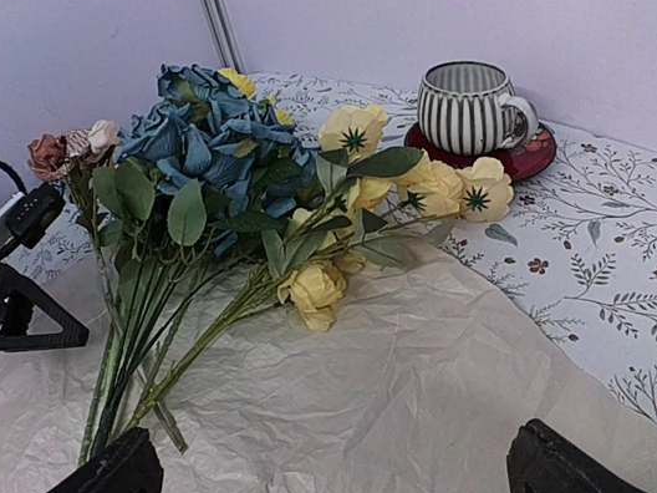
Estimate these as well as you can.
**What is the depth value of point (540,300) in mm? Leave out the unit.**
278

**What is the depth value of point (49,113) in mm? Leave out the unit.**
555

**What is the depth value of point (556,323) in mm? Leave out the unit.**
262

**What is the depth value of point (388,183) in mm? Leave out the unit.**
305

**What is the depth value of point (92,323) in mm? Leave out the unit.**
347

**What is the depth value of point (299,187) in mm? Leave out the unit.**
328

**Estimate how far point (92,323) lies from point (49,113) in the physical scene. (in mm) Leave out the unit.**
419

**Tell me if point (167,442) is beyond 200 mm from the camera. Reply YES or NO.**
YES

